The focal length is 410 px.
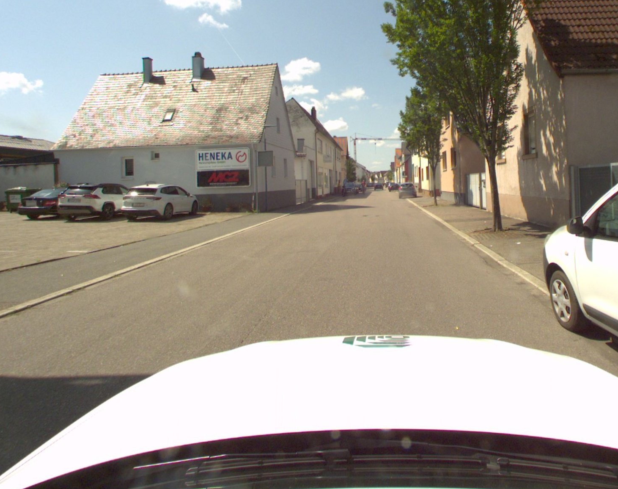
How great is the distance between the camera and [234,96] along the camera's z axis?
2540cm

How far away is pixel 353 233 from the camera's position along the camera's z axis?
12235 millimetres

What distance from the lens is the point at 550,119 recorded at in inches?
406

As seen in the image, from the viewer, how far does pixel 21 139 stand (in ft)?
135

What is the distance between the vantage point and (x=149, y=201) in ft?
62.0

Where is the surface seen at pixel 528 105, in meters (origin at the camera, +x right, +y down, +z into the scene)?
(6.97, -4.29, 11.67)

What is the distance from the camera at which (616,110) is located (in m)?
9.20

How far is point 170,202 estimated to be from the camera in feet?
65.1

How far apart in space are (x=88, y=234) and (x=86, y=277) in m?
7.74

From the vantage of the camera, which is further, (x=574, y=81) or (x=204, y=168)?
(x=204, y=168)

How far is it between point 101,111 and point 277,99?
10756mm

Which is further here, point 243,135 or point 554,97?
point 243,135

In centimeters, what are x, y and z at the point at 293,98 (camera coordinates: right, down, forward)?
(-145, -1432, 3983)

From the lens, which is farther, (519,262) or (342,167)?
(342,167)

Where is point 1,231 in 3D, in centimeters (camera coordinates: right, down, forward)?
(-1061, -62, 1632)

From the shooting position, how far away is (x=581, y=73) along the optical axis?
9184mm

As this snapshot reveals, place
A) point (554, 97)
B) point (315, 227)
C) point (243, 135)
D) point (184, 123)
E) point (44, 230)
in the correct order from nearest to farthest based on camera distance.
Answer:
point (554, 97) < point (315, 227) < point (44, 230) < point (243, 135) < point (184, 123)

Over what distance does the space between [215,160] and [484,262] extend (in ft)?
61.7

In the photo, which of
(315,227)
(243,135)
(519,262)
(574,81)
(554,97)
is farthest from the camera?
(243,135)

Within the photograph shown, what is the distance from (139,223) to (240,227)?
536 cm

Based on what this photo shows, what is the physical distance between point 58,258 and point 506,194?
1400 cm

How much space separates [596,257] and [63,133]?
97.7 feet

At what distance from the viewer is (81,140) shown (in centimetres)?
2593
